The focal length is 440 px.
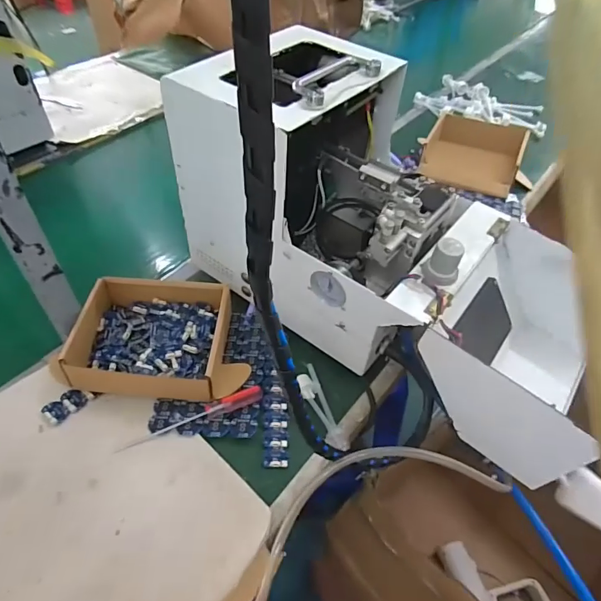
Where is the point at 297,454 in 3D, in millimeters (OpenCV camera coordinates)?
(-3, 167, 469)

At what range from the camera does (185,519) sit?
414 millimetres

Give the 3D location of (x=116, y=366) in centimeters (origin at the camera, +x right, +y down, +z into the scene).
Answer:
(-20.8, 7.5, 49.0)

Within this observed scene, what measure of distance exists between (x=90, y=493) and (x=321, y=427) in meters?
0.244

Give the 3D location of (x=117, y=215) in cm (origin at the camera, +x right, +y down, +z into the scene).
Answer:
(-40.8, -18.8, 97.5)

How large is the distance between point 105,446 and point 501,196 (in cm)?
67.8

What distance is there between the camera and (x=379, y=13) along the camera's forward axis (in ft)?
4.430

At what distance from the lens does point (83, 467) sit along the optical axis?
445 mm

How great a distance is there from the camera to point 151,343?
0.506 metres

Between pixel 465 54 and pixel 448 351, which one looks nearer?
pixel 448 351

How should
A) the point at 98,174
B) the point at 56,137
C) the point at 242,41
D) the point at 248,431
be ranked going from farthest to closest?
the point at 98,174 > the point at 56,137 > the point at 248,431 > the point at 242,41

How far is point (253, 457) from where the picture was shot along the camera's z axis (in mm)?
468

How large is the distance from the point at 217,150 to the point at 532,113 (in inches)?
32.83

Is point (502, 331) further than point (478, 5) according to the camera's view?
No

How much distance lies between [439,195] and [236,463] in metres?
0.355

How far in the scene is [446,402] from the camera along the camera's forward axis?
449 mm

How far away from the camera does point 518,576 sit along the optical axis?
1.021 metres

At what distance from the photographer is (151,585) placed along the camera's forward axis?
0.381 m

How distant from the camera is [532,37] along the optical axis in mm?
1257

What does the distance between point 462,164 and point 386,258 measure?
43.5 cm

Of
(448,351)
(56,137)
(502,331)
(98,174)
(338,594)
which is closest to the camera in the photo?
(448,351)

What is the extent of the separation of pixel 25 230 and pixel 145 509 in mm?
289

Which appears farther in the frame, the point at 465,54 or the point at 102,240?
the point at 465,54
